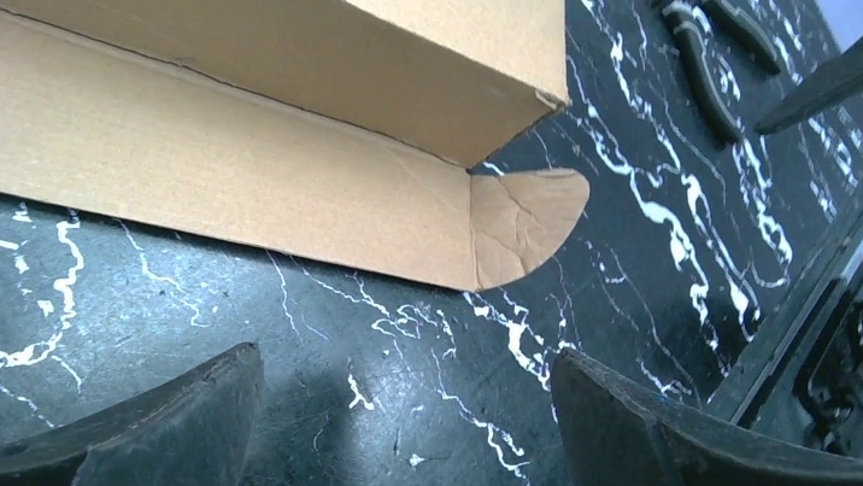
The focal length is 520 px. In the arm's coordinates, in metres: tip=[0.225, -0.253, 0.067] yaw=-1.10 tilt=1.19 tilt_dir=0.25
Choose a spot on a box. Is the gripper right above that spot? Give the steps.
Box: at (268, 123)
Spot straight below the gripper: (337, 374)
Gap right in the image: about -0.035 m
Gap up in the image: about 0.093 m
Image right, in the arm's axes = (cos(yaw), sin(yaw)) = (cos(-1.10), sin(-1.10)) = (0.454, -0.891)
Image up, in the arm's axes = (-sin(yaw), cos(yaw)) = (0.891, 0.454)
Move = gap right * image right + gap up * image up = -0.035 * (0.454, -0.891) + 0.093 * (0.891, 0.454) = (0.067, 0.073) m
Target = tip + move = (0.225, -0.253) + (0.067, 0.073) = (0.292, -0.180) m
Distance to move = sqrt(0.067^2 + 0.073^2) = 0.099 m
Lined up (within 0.02 m)? 0.099 >= 0.02, so no
